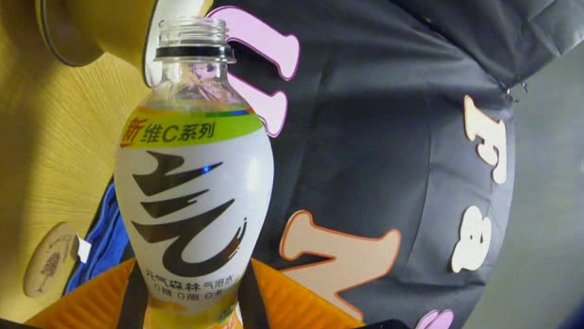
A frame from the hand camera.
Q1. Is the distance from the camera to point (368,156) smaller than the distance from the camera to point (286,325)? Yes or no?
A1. No.

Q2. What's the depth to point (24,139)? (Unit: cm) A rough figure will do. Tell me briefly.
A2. Approximately 10 cm.

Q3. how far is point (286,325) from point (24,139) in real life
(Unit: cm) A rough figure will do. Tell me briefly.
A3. It's about 15 cm.

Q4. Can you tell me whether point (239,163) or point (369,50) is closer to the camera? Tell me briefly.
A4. I'd say point (239,163).

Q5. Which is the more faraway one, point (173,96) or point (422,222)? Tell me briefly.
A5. The farther one is point (422,222).

